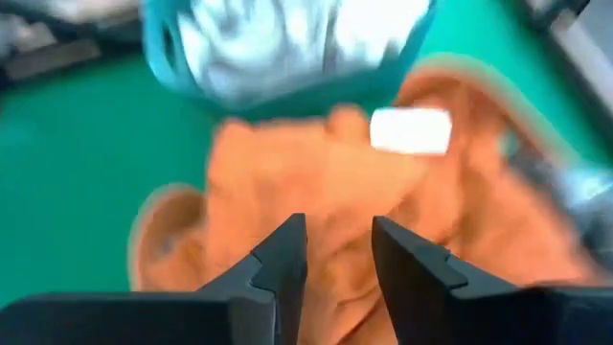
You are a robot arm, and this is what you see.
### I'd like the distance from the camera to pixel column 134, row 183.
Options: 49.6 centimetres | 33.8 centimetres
33.8 centimetres

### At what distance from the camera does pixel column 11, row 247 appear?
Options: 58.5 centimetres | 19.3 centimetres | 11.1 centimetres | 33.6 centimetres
33.6 centimetres

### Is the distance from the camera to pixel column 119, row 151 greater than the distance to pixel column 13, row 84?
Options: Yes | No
No

